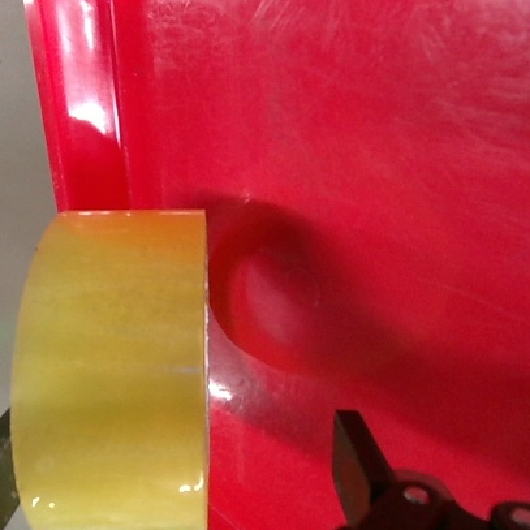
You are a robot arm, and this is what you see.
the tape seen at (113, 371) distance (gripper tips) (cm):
5.4
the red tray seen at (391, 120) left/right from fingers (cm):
right: 5.8
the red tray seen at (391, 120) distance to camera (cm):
14.3
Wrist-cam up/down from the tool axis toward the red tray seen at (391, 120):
up
